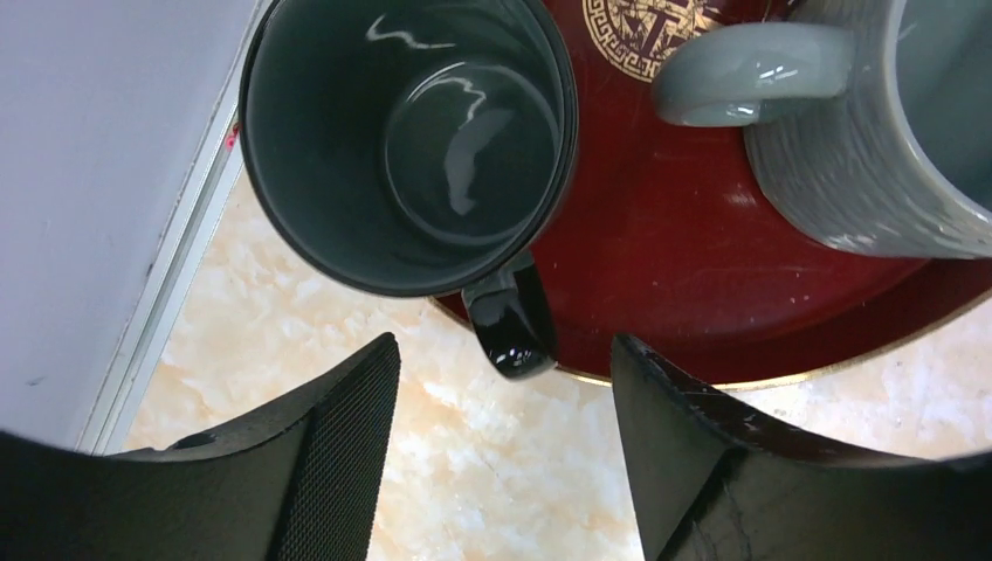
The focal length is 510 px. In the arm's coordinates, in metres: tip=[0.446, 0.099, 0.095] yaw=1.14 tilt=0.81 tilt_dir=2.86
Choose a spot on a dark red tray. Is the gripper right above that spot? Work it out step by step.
Dark red tray: at (676, 263)
Spot straight below the gripper: (504, 346)
Error right in the picture ~ 0.060 m
Error up in the picture ~ 0.023 m
Picture right, in the arm's axes = (cos(yaw), sin(yaw)) = (cos(1.14), sin(1.14)) = (0.418, 0.909)
Picture up, in the arm's axes = (-sin(yaw), cos(yaw)) = (-0.909, 0.418)
Move = error right * picture right + error up * picture up = 0.060 * (0.418, 0.909) + 0.023 * (-0.909, 0.418) = (0.004, 0.064) m
New position = tip + move = (0.446, 0.099) + (0.004, 0.064) = (0.450, 0.163) m
Length of the move = sqrt(0.004**2 + 0.064**2) = 0.064 m
Lined up (within 0.02 m)? 0.064 >= 0.02, so no
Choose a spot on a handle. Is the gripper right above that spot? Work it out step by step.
Handle: at (742, 75)
Spot straight below the gripper: (504, 346)
Error right in the picture ~ 0.061 m
Error up in the picture ~ 0.072 m
Picture right, in the arm's axes = (cos(yaw), sin(yaw)) = (cos(1.14), sin(1.14)) = (0.418, 0.909)
Picture up, in the arm's axes = (-sin(yaw), cos(yaw)) = (-0.909, 0.418)
Move = error right * picture right + error up * picture up = 0.061 * (0.418, 0.909) + 0.072 * (-0.909, 0.418) = (-0.040, 0.086) m
New position = tip + move = (0.446, 0.099) + (-0.040, 0.086) = (0.406, 0.185) m
Length of the move = sqrt((-0.040)**2 + 0.086**2) = 0.095 m
Lined up (within 0.02 m)? 0.095 >= 0.02, so no
